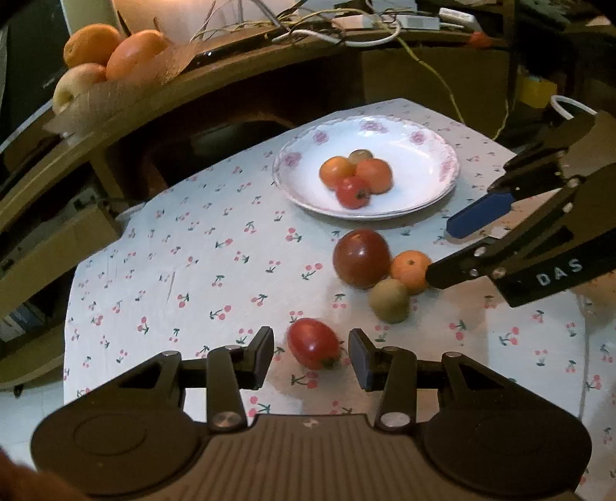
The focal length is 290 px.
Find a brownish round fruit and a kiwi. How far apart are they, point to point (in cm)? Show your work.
Brownish round fruit: at (362, 258), depth ≈ 18.6 cm
Kiwi: at (388, 298), depth ≈ 17.4 cm
Gap in the image plane ≈ 2.9 cm
Depth gap = 18.6 - 17.4 = 1.2 cm
Total distance = √(gap in the image plane² + depth gap²) = √(2.9² + 1.2²) = 3.1 cm
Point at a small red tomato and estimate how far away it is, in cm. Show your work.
Position in the image: (351, 190)
Opposite edges: (336, 196), (369, 188)
Size in the image = √((369 - 336)² + (196 - 188)²) = 34 px
Real size ≈ 2.9 cm
Distance = focal length × real size / size in the image = 290 × 2.9 / 34 = 24.7 cm
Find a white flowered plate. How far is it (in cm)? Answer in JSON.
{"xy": [424, 164], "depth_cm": 27.0}
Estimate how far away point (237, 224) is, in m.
0.28
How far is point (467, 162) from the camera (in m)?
0.28
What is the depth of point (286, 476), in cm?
4.1
